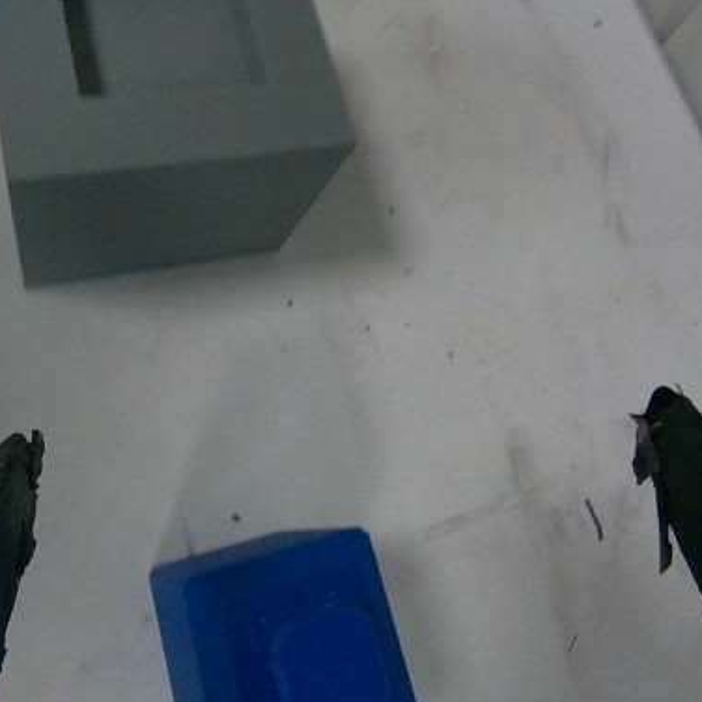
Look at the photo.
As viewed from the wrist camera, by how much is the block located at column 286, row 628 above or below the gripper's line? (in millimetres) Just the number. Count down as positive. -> 66
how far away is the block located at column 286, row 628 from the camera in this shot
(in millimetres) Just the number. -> 148
